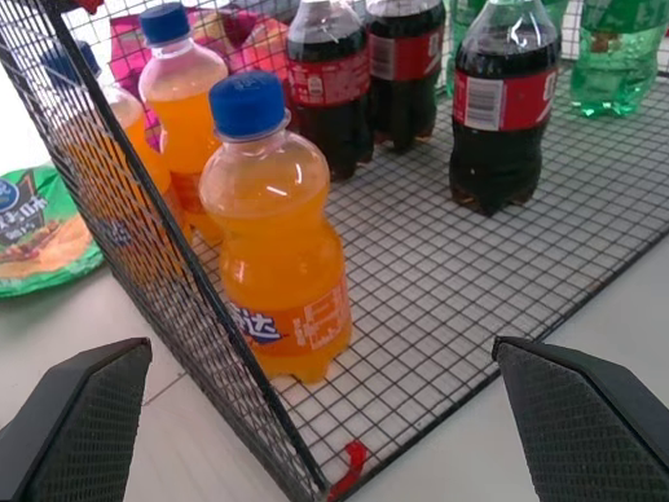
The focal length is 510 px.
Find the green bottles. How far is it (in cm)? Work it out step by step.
Position in the image: (612, 44)
Endpoints: (580, 47), (658, 59)
Size in pixels = √((658 - 580)² + (59 - 47)²) = 79 px
Real size ≈ 5.9 cm
Depth = focal length · real size / size in pixels = 510 · 5.9 / 79 = 38.1 cm
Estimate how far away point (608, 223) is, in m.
0.334
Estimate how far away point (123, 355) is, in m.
0.093
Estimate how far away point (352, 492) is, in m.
0.237
